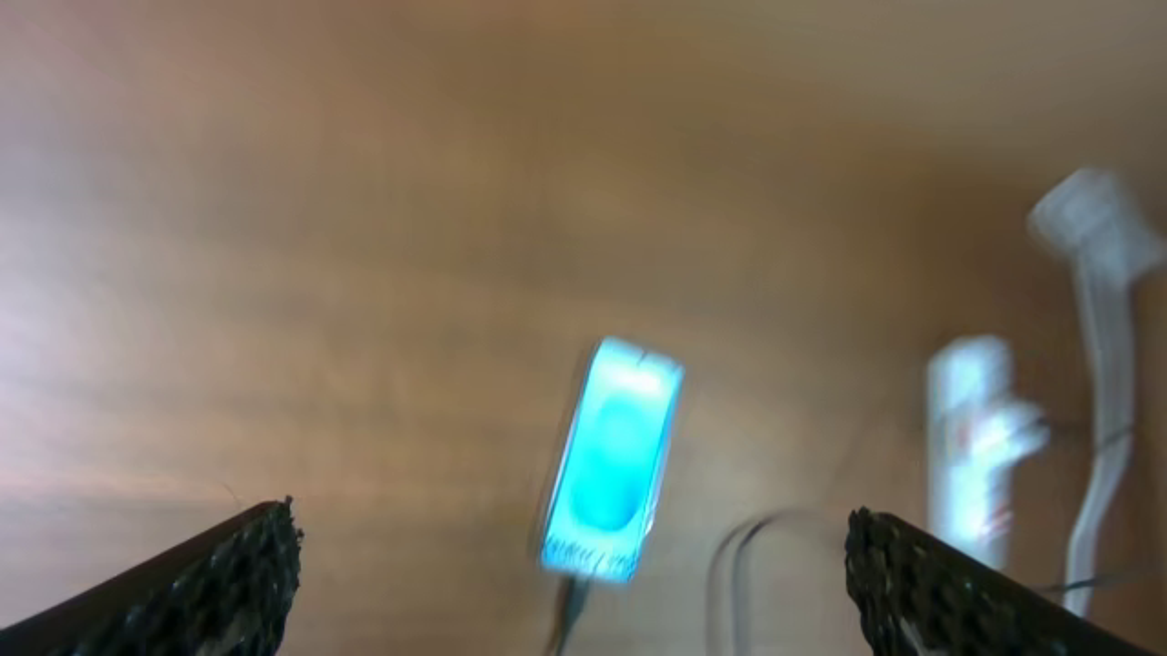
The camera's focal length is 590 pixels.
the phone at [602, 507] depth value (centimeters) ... 39.7
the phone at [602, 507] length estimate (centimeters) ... 16.0
